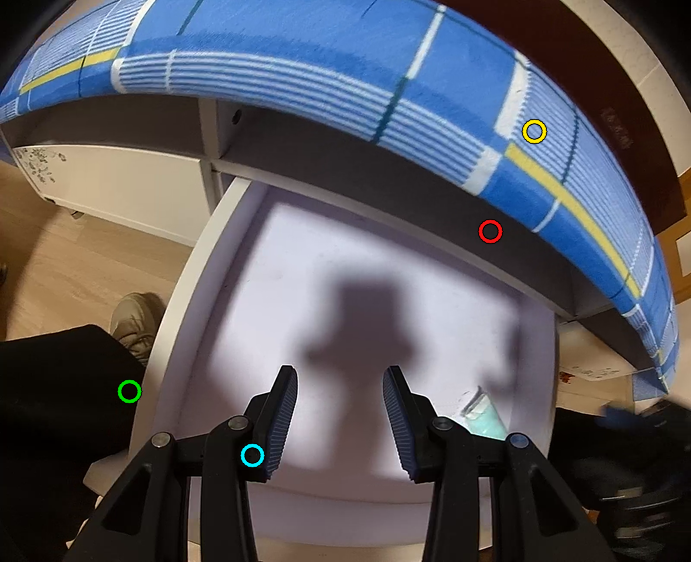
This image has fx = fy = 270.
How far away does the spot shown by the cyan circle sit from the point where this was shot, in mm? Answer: Approximately 65 mm.
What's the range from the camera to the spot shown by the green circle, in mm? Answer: Roughly 205 mm from the viewpoint.
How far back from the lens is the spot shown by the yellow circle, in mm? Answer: I'd say 69 mm.
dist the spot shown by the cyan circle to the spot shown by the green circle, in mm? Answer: Roughly 251 mm.
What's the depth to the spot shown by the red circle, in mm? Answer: Estimated at 250 mm.
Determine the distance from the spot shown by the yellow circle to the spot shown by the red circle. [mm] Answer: Around 200 mm.
